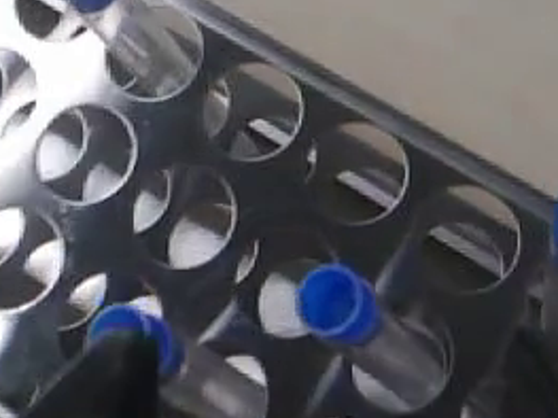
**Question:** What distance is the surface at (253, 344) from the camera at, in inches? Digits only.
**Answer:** 8.4

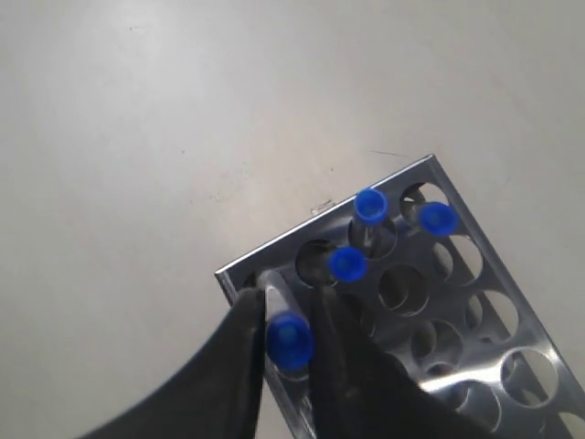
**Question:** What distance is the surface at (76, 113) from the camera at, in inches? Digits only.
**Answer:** 11.9

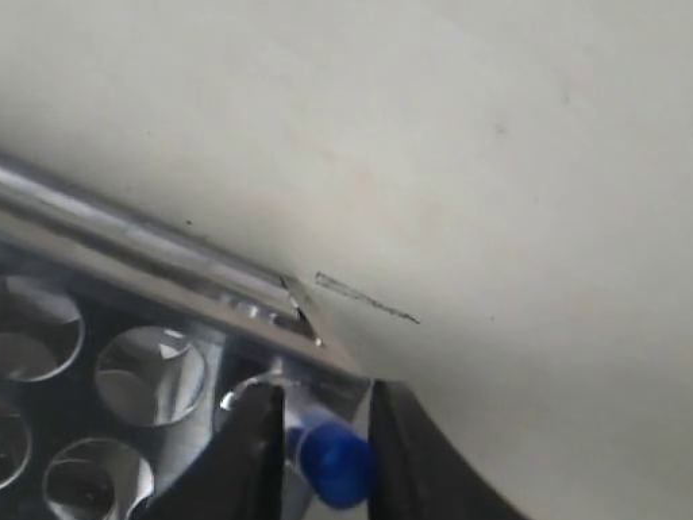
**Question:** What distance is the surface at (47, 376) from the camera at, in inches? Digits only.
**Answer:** 5.1

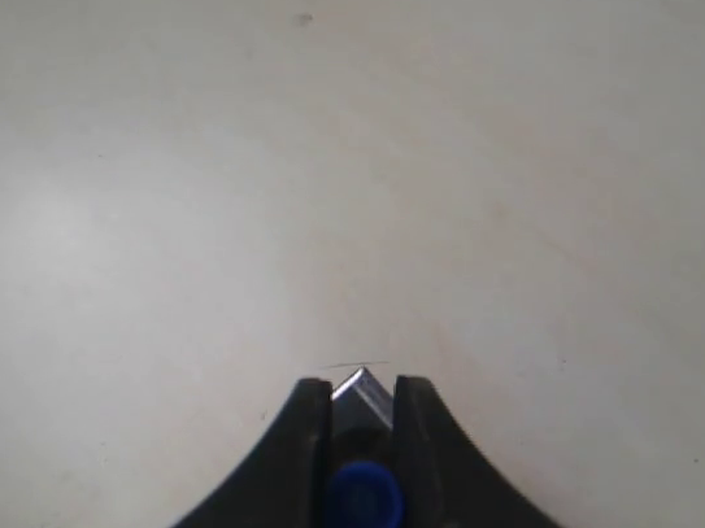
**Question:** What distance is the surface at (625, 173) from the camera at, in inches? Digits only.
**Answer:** 10.3

